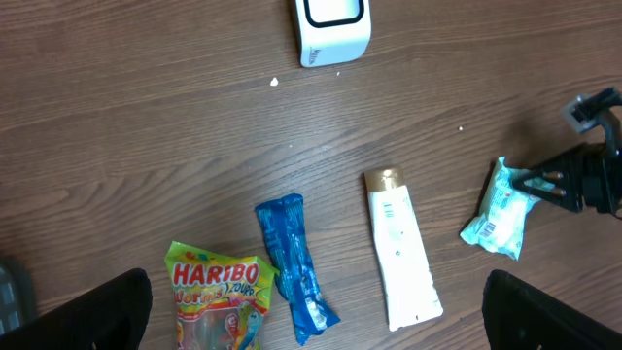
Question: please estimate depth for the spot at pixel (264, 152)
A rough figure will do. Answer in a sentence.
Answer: Relative to the camera, the spot at pixel (264, 152) sits at a depth of 418 mm.

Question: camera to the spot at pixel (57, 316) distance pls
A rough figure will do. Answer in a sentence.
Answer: The distance between the lens and the spot at pixel (57, 316) is 66 mm.

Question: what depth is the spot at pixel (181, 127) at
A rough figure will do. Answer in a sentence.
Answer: The camera is separated from the spot at pixel (181, 127) by 406 mm.

